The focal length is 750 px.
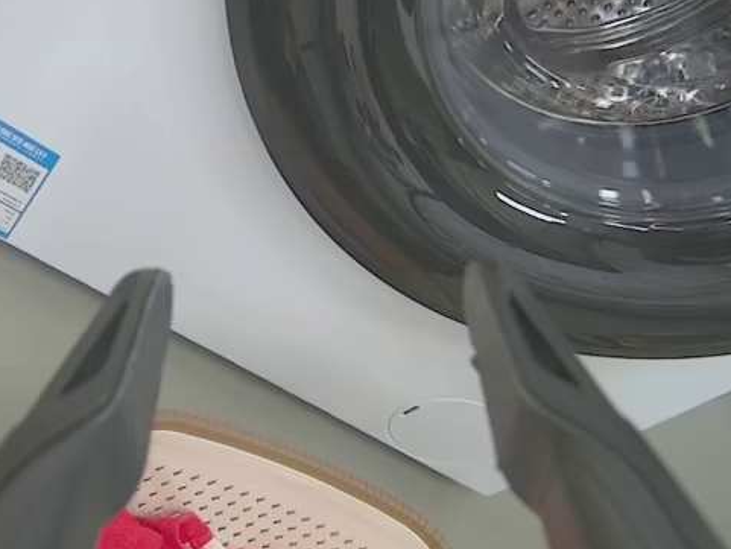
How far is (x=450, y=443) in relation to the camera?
0.691 metres

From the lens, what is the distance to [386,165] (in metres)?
0.448

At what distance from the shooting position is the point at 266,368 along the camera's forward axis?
0.629m

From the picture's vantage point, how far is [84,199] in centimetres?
51.0

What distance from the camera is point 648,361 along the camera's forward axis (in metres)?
0.589

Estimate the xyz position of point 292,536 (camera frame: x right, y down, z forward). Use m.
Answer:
(-0.052, 0.185, 0.531)

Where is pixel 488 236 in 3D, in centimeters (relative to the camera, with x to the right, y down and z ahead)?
(7.8, -2.5, 48.1)

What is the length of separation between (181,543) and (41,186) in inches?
10.48

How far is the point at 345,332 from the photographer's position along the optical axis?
590mm

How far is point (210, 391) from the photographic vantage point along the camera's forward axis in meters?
0.625

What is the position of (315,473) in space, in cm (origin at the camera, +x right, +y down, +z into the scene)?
(-3.4, 13.1, 49.5)

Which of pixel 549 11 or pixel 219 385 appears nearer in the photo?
pixel 549 11

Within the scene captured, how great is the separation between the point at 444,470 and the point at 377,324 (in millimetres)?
221

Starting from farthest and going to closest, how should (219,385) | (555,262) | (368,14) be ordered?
(219,385)
(555,262)
(368,14)

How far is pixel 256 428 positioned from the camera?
63.6 centimetres

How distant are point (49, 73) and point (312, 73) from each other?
16.8cm

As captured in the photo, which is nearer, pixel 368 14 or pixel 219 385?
pixel 368 14

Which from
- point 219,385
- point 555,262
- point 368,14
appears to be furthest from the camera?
point 219,385

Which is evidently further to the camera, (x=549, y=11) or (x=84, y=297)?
(x=84, y=297)

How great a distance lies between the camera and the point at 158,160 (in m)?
0.480

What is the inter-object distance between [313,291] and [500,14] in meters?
0.244

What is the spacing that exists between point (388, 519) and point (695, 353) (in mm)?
239

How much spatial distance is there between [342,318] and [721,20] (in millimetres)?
324
